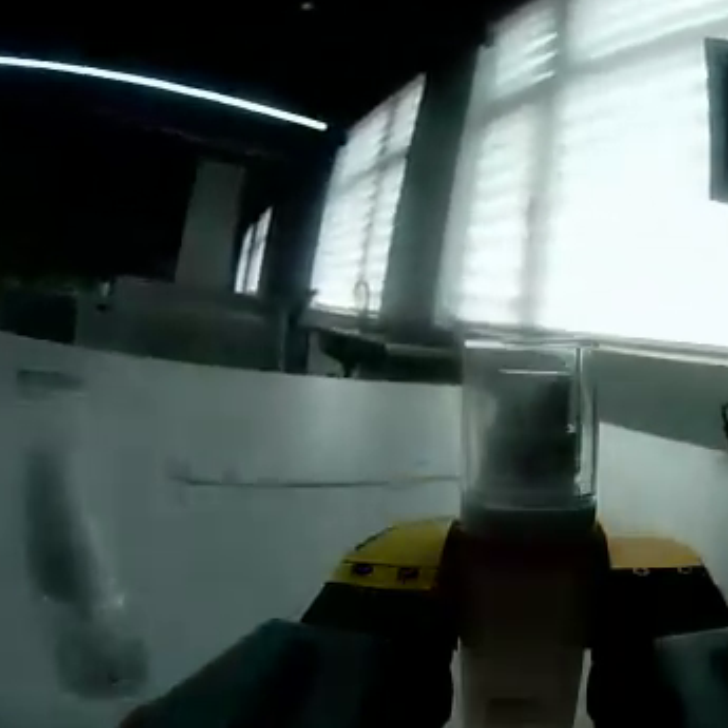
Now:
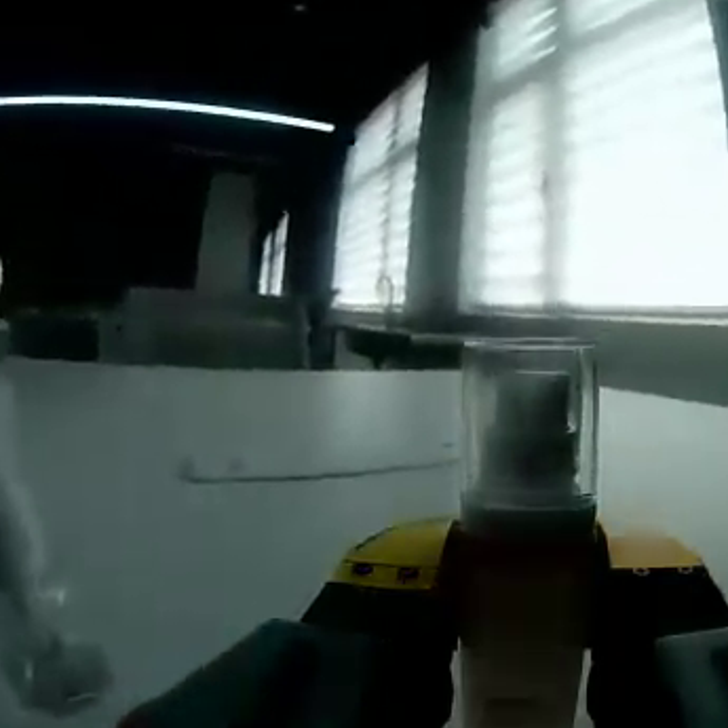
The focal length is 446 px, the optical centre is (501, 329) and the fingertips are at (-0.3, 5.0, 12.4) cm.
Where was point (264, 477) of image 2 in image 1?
[250, 482]
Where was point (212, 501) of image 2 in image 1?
[201, 501]
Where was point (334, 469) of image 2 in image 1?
[318, 478]
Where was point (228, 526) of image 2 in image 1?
[220, 528]
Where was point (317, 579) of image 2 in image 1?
[314, 581]
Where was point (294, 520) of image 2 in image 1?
[282, 526]
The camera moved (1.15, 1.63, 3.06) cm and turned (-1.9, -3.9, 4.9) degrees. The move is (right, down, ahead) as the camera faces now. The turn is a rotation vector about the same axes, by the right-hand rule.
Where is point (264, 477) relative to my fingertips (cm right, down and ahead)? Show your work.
In image 1: (250, 482)
Lens distortion: too large to triangulate
Depth by eye ≈ 29.4 cm
Right of the camera ≈ -18.3 cm
Down from the camera ≈ 11.4 cm
From the fingertips = (right, down, depth) - fingertips = (-18.3, 11.4, 29.4) - (-0.3, 5.0, 12.4) = (-18.0, 6.4, 17.0) cm
Would the fingertips close on that exact spot? no
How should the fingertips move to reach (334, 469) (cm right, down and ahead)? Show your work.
In image 1: (318, 478)
Lens distortion: too large to triangulate
Depth by eye ≈ 33.4 cm
Right of the camera ≈ -13.7 cm
Down from the camera ≈ 11.5 cm
From the fingertips = (right, down, depth) - fingertips = (-13.7, 11.5, 33.4) - (-0.3, 5.0, 12.4) = (-13.4, 6.5, 21.0) cm
Would the fingertips close on that exact spot? no
